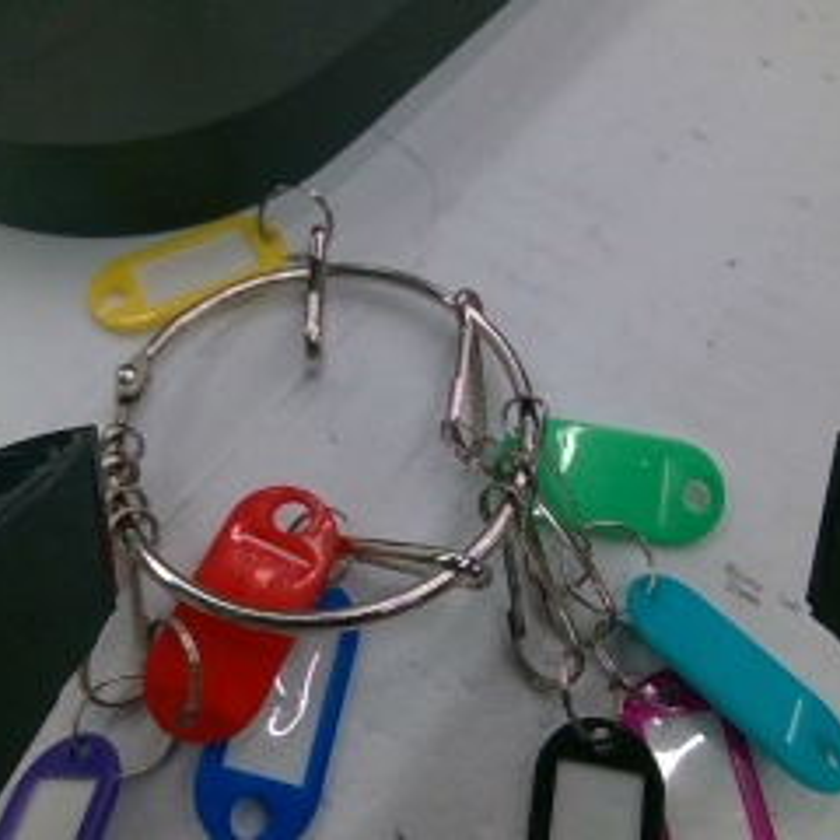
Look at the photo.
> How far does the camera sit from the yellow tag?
7.0 inches
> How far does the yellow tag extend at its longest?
1.9 inches
